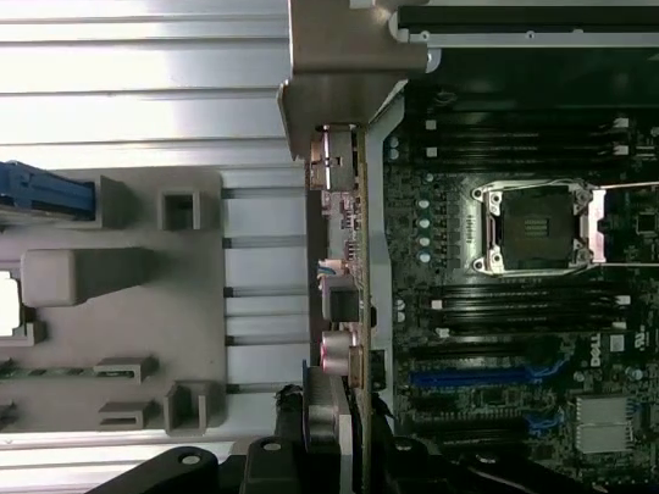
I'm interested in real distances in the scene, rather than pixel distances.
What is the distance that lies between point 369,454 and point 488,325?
0.292 meters

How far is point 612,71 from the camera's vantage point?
28.3 centimetres

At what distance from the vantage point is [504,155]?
37.9cm

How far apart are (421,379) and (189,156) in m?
0.255

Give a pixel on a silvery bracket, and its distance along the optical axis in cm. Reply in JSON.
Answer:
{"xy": [339, 53], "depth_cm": 9.5}

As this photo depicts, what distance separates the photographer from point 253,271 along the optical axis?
0.386 meters

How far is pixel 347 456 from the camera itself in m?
0.111

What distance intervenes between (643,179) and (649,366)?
0.150 meters

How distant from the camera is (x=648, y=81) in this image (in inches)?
12.45

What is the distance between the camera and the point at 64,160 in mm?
374

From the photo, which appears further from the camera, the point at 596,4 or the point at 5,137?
the point at 596,4

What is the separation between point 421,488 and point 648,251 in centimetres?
38.9

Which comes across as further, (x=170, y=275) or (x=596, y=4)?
(x=596, y=4)

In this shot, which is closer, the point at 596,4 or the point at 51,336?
the point at 51,336

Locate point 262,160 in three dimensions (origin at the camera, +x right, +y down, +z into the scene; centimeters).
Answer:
(-5.3, -6.9, 38.6)

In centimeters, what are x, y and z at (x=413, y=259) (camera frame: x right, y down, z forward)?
(6.5, 1.0, 37.6)

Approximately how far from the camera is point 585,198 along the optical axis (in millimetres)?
381

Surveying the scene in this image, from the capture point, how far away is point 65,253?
234 millimetres
